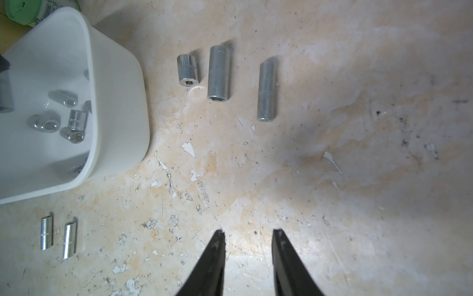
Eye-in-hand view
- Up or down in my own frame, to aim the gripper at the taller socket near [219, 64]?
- In the gripper's frame, the vertical direction toward the taller socket near [219, 64] is up.
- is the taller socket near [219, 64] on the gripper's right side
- no
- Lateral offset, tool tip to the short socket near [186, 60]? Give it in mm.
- Just about 60 millimeters left.
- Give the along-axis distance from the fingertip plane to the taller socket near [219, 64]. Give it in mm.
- 109 millimeters ahead.
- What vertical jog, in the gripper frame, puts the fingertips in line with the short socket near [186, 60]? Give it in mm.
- In the tool frame, the vertical correction needed to align with the short socket near [186, 60] is 84 millimeters up.
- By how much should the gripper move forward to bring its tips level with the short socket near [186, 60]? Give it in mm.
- Roughly 124 millimeters.
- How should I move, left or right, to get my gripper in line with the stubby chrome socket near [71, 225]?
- Left, that's it.
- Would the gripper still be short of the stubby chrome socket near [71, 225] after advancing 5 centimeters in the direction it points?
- yes
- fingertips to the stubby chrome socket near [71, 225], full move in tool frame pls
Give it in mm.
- You'd move 258 millimeters left, 123 millimeters down and 106 millimeters forward.
